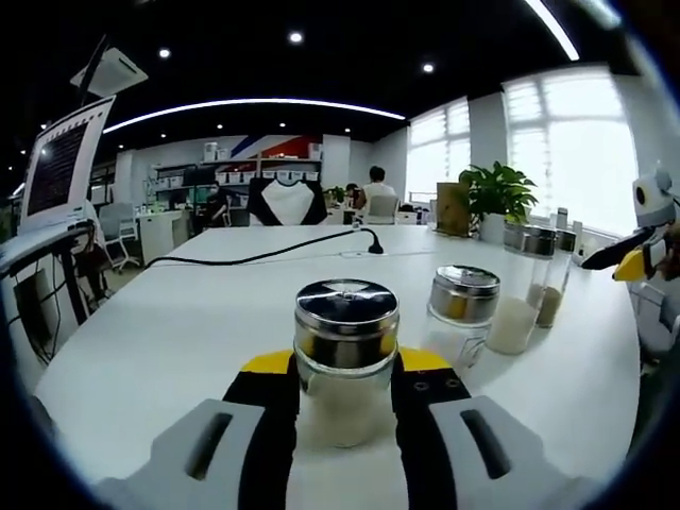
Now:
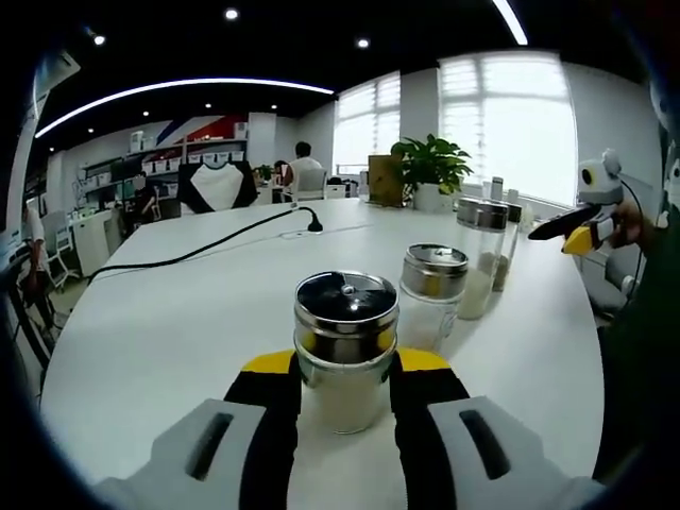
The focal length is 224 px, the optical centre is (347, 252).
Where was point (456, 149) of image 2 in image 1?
[522, 177]
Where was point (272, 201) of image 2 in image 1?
[342, 222]
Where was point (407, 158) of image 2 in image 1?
[474, 187]
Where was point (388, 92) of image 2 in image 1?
[458, 119]
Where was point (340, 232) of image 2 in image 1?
[400, 256]
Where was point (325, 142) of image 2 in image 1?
[399, 169]
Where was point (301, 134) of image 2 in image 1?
[375, 159]
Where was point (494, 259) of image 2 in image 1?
[541, 290]
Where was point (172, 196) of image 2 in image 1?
[243, 206]
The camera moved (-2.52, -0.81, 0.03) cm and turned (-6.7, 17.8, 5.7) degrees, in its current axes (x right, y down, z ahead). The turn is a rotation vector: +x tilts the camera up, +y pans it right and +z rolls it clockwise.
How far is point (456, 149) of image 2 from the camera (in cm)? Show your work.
Same point in image 1: (522, 177)
Lens distortion: too large to triangulate
Depth ≈ 84.2 cm
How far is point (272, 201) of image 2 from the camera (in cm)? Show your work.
Same point in image 1: (342, 222)
Lens distortion: small
Corrected for the turn = (342, 222) rotated by (6.7, -17.8, -5.7) degrees = (264, 196)
Disparity in x = 264 - 272 = -8 px, too small to triangulate
Depth ≈ 273.8 cm
